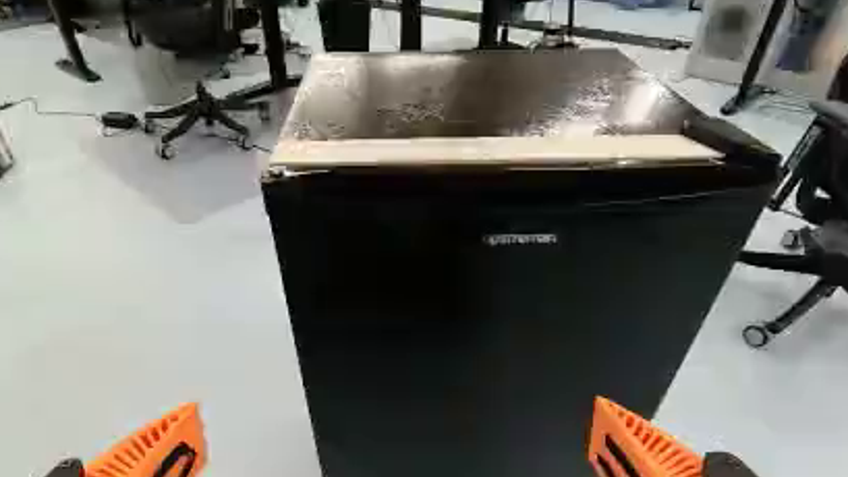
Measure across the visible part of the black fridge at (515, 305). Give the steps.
Real size ≈ 45.9 cm
Edges: (289, 310), (714, 301)
Size in pixels = √((714 − 289)² + (310 − 301)²) = 425 px
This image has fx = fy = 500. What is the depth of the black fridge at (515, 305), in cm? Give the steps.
Depth = focal length × real size / size in pixels = 500 × 45.9 / 425 = 54.0 cm
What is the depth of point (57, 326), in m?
1.497
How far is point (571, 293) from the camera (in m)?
0.521
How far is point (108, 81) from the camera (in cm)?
346.3
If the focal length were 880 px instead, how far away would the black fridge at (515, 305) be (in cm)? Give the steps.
Depth = focal length × real size / size in pixels = 880 × 45.9 / 425 = 95.0 cm
